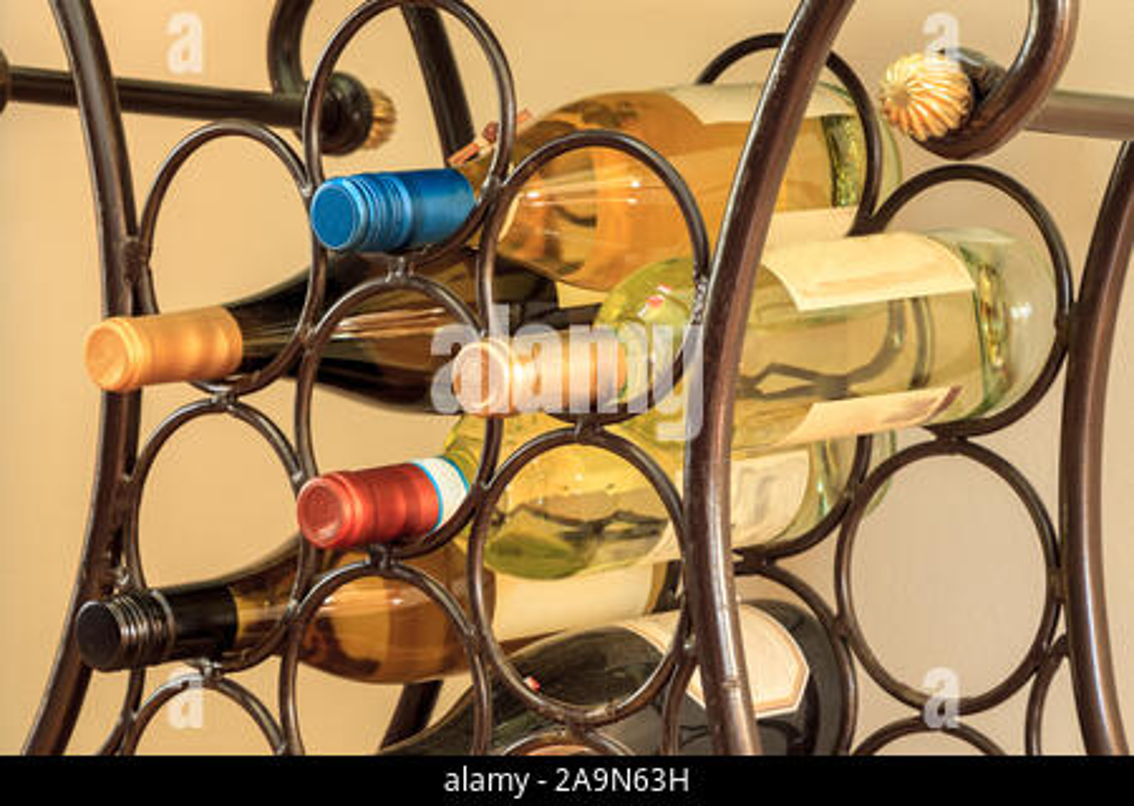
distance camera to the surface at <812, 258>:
90cm
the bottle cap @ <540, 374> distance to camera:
81cm
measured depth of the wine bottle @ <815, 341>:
94cm
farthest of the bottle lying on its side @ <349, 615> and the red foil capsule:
The bottle lying on its side
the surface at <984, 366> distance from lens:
98cm
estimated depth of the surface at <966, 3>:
110cm
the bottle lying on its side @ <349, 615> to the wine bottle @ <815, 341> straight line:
24cm
